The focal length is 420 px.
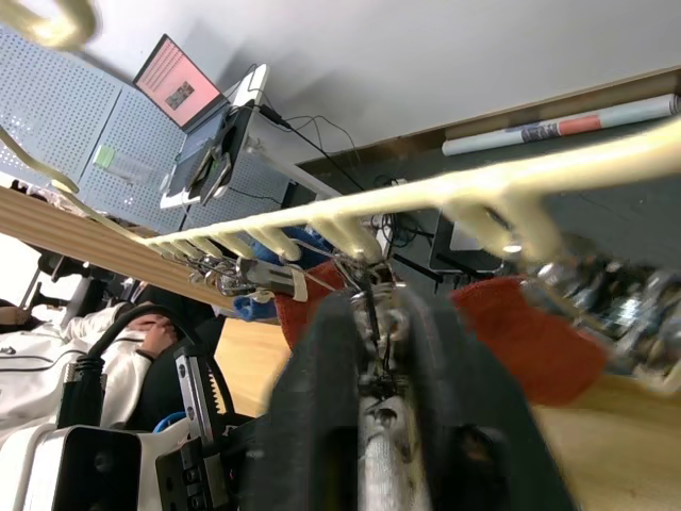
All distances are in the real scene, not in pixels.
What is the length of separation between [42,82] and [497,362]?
183.8cm

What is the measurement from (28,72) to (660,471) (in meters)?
1.875

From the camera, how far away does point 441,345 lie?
7.2 cm

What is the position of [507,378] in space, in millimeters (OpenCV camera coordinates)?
(28, 21, 70)

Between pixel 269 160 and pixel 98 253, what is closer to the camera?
pixel 98 253

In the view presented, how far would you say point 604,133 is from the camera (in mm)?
1062

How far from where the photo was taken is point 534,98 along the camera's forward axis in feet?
3.735

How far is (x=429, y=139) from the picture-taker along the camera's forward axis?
4.756ft

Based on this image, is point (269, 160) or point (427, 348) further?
point (269, 160)

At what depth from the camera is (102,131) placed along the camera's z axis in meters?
1.544

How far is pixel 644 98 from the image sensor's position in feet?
3.275

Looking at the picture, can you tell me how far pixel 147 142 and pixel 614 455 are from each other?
175.4 cm

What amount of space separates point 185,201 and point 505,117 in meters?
0.986

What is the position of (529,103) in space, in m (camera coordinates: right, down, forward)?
(0.523, -0.412, 1.141)

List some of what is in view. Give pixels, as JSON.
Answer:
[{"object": "clip", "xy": [372, 309]}]

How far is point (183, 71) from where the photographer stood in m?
1.257

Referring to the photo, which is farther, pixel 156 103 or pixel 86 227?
pixel 156 103

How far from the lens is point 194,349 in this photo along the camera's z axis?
8.05 inches
